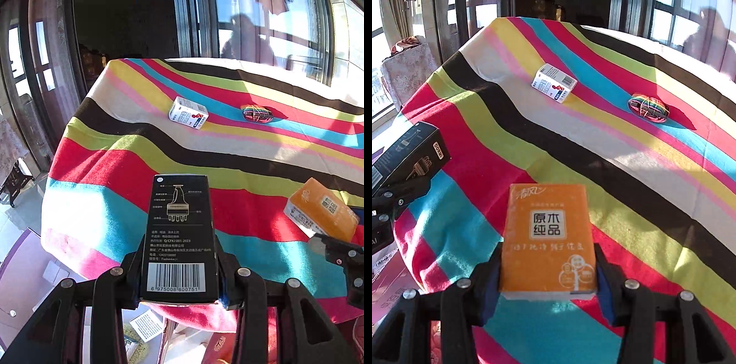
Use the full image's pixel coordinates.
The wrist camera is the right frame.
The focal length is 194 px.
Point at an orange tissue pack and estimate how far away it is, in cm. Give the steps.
Pixel: (547, 239)
Endpoints: (504, 240), (593, 243)
Span in pixels = sqrt((593 - 504)^2 + (243 - 240)^2) = 89 px
True span ≈ 5.0 cm
Distance from the camera = focal length * true span / span in pixels = 194 * 5.0 / 89 = 10.9 cm
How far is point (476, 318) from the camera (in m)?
0.061
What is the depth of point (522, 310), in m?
0.126
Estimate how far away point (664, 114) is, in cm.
29.4
